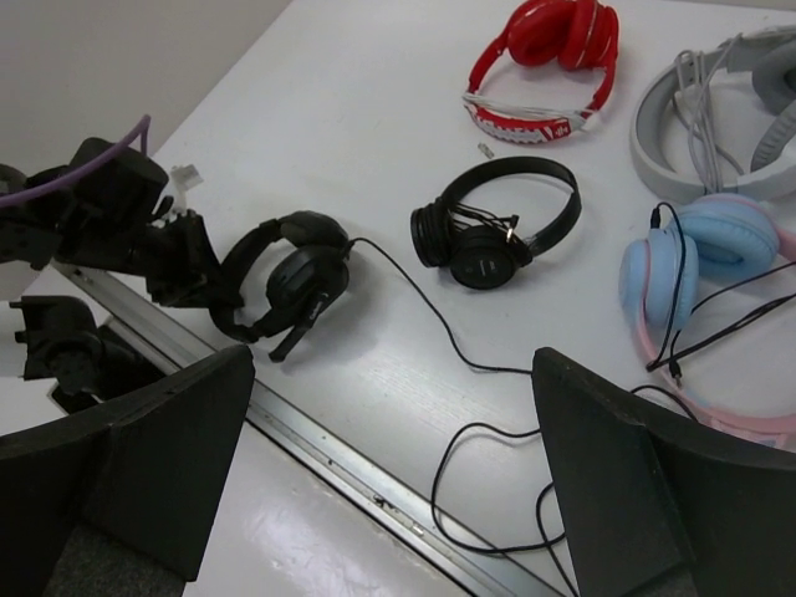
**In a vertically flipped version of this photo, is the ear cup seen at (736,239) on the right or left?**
right

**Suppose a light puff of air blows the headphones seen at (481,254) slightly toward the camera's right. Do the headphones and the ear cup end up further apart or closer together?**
closer together

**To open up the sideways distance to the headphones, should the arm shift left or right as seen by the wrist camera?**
left

